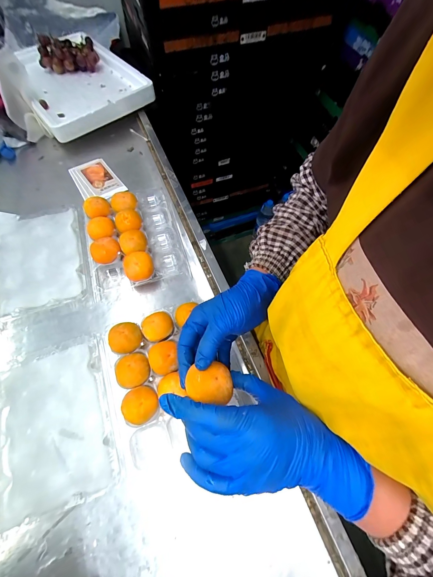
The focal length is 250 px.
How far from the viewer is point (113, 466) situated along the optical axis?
35.0 centimetres

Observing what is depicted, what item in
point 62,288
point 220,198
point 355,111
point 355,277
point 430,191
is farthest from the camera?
point 220,198

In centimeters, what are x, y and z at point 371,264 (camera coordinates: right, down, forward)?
(9.3, -1.5, 15.3)

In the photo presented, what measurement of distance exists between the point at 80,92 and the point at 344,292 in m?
0.772

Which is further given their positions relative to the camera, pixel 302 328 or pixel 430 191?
pixel 302 328

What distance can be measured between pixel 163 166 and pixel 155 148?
0.073m

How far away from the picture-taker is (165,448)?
36.8cm

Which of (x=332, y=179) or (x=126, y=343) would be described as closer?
(x=332, y=179)

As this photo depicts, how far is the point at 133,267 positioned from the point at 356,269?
1.214 ft

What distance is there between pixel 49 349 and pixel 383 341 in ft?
1.480

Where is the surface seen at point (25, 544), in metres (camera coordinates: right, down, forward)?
(-0.238, 0.319, 0.318)

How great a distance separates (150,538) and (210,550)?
79mm

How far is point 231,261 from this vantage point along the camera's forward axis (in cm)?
144.9

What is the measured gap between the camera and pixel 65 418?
37.4 centimetres

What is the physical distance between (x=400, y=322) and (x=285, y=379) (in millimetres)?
241

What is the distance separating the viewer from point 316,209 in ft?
1.083

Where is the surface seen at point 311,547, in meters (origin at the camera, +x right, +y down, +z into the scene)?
(0.122, 0.333, 0.327)

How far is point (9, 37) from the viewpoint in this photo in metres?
0.641

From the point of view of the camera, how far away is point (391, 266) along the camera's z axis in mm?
145

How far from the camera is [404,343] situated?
139mm

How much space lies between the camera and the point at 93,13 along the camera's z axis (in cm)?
70.1

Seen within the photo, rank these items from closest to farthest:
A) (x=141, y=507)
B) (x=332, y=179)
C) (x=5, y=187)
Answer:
(x=332, y=179), (x=141, y=507), (x=5, y=187)

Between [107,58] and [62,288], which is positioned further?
[107,58]
